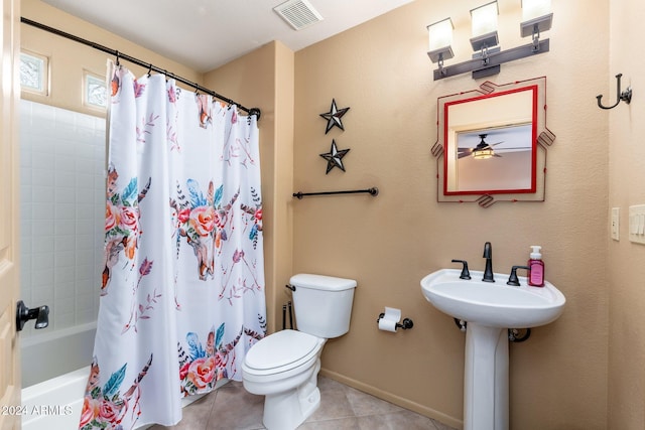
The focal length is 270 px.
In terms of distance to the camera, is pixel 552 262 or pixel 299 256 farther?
pixel 299 256

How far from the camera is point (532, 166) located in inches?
52.1

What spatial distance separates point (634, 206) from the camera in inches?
35.3

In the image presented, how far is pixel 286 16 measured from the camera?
1768 millimetres

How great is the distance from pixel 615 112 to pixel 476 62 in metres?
0.64

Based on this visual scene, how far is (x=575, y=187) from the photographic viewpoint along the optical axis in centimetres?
124

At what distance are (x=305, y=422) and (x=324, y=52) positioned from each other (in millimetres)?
2411

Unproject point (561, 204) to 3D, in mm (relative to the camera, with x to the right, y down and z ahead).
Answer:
(1107, -47, 1269)

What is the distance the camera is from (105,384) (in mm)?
1271

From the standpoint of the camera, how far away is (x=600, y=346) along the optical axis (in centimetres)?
119

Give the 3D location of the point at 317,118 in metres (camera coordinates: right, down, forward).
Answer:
(-0.03, -0.72, 2.04)

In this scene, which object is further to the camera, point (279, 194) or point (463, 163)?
point (279, 194)

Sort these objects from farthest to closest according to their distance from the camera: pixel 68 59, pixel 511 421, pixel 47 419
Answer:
1. pixel 68 59
2. pixel 511 421
3. pixel 47 419

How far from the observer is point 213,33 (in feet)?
6.37

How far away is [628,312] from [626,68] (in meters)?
0.88

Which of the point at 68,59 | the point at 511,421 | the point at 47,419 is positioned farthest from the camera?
the point at 68,59

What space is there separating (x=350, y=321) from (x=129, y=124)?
172 centimetres

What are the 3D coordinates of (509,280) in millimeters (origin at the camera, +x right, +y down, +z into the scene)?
(884, 310, 1297)

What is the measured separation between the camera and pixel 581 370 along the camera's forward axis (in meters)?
1.23

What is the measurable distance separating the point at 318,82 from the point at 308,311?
164 centimetres

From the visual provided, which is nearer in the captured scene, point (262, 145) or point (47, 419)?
point (47, 419)

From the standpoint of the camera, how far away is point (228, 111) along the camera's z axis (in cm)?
190

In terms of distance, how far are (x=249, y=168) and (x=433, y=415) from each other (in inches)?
75.7
